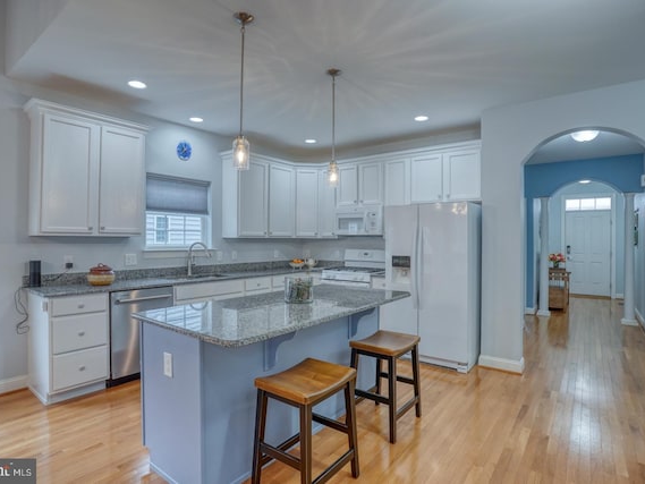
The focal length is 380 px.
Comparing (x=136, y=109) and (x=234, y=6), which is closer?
(x=234, y=6)

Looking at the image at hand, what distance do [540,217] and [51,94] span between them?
734 centimetres

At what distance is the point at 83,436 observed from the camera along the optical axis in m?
2.48

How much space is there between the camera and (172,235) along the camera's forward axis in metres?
4.42

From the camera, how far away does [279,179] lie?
5.24 meters

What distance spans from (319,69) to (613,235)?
8.21 meters

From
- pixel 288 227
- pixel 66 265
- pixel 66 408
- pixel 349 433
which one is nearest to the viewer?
pixel 349 433

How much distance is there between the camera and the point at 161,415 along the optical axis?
6.74 ft

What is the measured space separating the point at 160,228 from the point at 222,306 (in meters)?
2.39

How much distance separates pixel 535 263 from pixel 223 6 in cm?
657

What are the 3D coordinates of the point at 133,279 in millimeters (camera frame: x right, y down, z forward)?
(-1963, 388, 3887)

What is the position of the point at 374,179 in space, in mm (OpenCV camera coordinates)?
(694, -830, 5011)

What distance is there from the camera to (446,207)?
12.6ft

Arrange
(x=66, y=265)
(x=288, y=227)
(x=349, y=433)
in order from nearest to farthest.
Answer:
(x=349, y=433)
(x=66, y=265)
(x=288, y=227)

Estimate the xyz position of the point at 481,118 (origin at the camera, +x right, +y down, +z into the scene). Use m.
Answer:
(1.69, -1.32, 4.02)

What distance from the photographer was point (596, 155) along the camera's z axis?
5.97 m

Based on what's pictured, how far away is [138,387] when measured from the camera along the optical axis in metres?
3.34

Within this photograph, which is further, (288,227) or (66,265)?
(288,227)

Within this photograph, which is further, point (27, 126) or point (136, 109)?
point (136, 109)

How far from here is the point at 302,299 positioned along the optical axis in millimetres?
2437

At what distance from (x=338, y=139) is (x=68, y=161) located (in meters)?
3.16

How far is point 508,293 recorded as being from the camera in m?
3.79

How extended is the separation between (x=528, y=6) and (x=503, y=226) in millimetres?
2142
